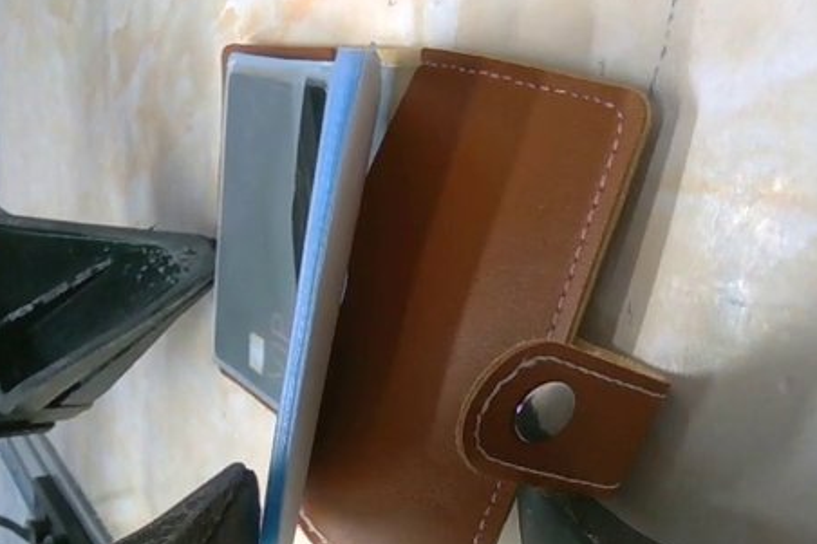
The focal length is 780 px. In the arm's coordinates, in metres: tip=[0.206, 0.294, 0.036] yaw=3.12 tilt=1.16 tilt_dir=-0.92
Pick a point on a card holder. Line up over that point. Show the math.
Card holder: at (512, 143)
Spot straight below the gripper: (412, 475)
Offset right in the picture: about 0.020 m
Offset up in the picture: about 0.060 m
Picture right, in the arm's axes = (cos(yaw), sin(yaw)) = (cos(3.12), sin(3.12)) = (-1.000, 0.022)
Picture up, in the arm's axes = (-sin(yaw), cos(yaw)) = (-0.022, -1.000)
Move = offset right * picture right + offset up * picture up = 0.020 * (-1.000, 0.022) + 0.060 * (-0.022, -1.000) = (-0.021, -0.060) m
Target = tip + move = (0.206, 0.294) + (-0.021, -0.060) = (0.185, 0.234) m
Distance to move = sqrt((-0.021)^2 + (-0.060)^2) = 0.064 m
Lined up before moving (within 0.02 m)? 0.064 >= 0.02, so no
